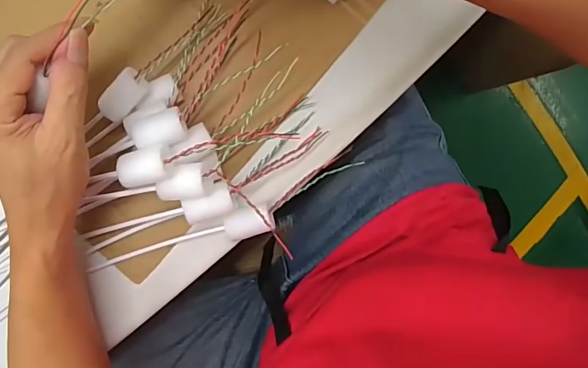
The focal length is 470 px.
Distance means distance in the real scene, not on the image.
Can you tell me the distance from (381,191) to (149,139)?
27.3cm

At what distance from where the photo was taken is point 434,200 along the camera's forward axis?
0.48m

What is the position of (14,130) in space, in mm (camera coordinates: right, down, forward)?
(-151, -28, 220)

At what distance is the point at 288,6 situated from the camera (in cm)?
33.0

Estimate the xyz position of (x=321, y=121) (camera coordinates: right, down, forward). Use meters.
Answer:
(0.021, -0.045, 0.342)

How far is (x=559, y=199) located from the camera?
44.23 inches

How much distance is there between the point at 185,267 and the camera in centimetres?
34.3

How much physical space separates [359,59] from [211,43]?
0.11 metres

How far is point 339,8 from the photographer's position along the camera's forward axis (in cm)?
33.4

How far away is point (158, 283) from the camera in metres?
0.34

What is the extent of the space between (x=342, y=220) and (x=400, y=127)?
0.12 m

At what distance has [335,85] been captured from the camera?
341 mm

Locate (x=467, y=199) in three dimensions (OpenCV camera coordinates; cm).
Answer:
(20.3, 2.0, 51.8)

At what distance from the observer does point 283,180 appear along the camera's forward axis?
33.9 centimetres

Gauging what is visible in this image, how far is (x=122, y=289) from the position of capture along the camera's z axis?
1.112 ft
